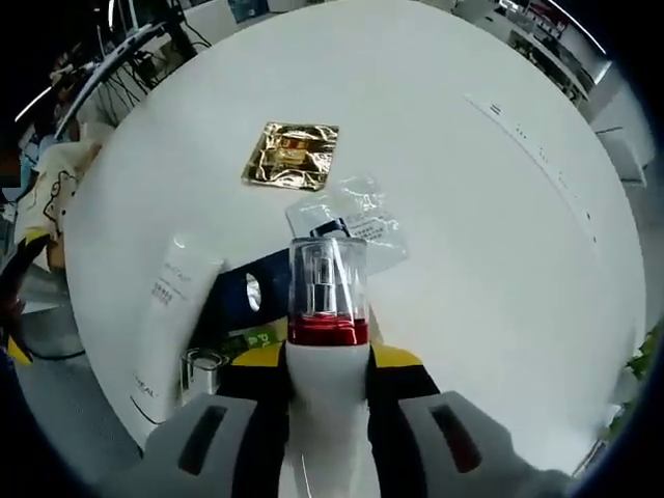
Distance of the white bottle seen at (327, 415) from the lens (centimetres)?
The depth is 8.2 cm.
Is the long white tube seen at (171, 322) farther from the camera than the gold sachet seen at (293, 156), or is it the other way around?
The gold sachet, it's more distant.
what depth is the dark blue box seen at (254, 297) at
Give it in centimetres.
13.0 cm from the camera.
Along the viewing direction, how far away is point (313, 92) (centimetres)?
Close to 17.6 cm.
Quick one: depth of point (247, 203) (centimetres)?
That's 15.1 cm.
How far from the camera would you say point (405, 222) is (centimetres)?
That's 14.2 cm.
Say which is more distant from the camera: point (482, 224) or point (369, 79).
Farther: point (369, 79)
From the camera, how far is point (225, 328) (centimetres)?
It's 12.6 cm away.
